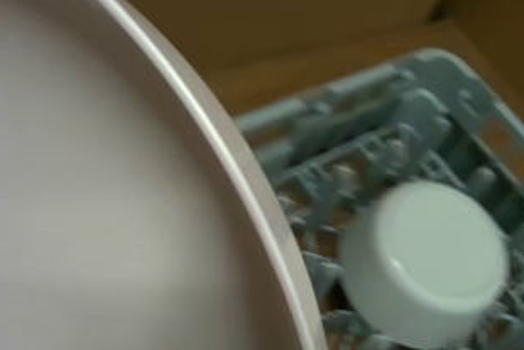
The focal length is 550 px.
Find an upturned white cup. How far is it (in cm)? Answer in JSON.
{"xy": [421, 262], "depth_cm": 34.4}
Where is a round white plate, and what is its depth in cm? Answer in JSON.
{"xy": [12, 242], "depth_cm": 12.2}
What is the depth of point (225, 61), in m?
0.513
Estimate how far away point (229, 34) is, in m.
0.489
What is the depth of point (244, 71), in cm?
51.4
